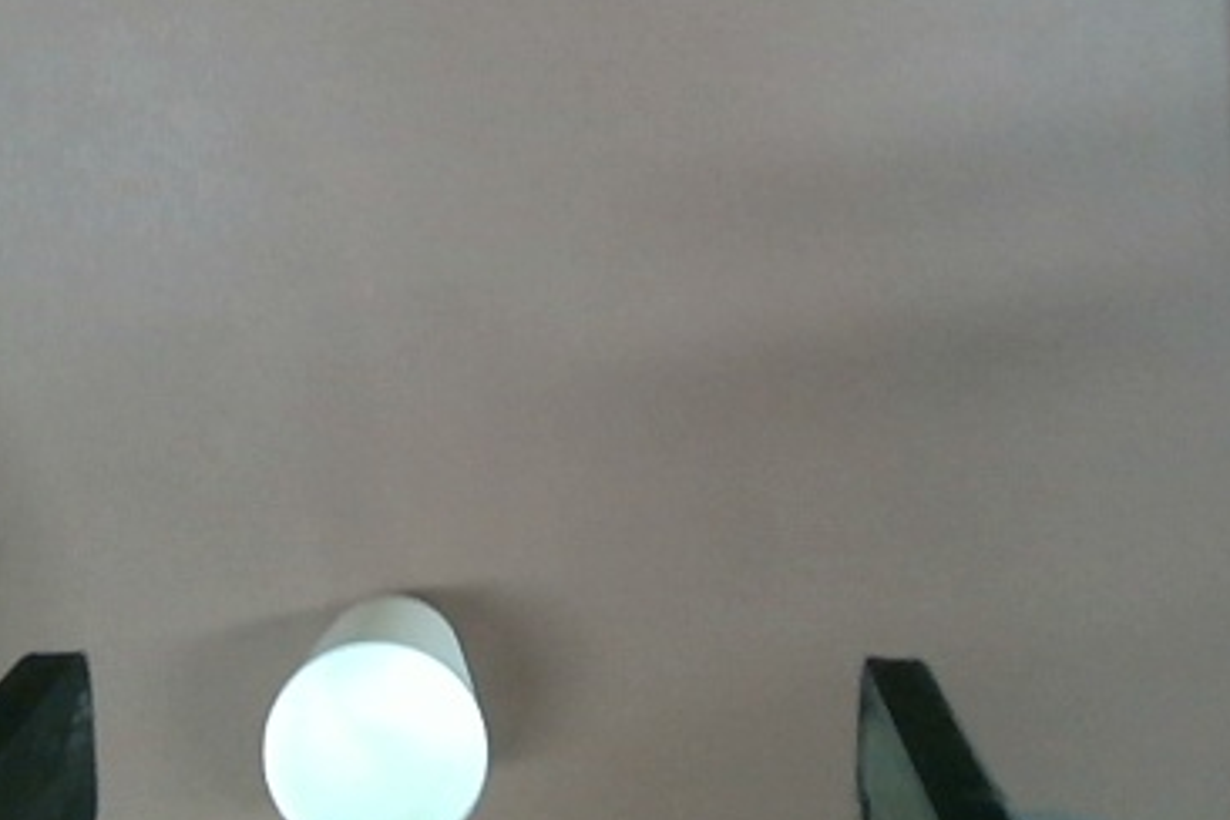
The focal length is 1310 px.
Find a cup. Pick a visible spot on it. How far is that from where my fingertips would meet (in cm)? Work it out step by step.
Where the fingertips would meet: at (476, 728), depth ≈ 16.4 cm
Cup: at (371, 734), depth ≈ 44.0 cm
Forward = object depth - fingertip depth = 44.0 - 16.4 = 27.6 cm
Right of the fingertips ≈ -5.3 cm
Down from the fingertips ≈ 10.7 cm
Straight-line distance = √(forward² + right² + down²) = √(27.6² + (-5.3)² + 10.7²) = 30.1 cm
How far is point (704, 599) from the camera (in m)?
0.537
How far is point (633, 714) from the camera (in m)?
0.537
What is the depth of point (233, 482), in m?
0.522
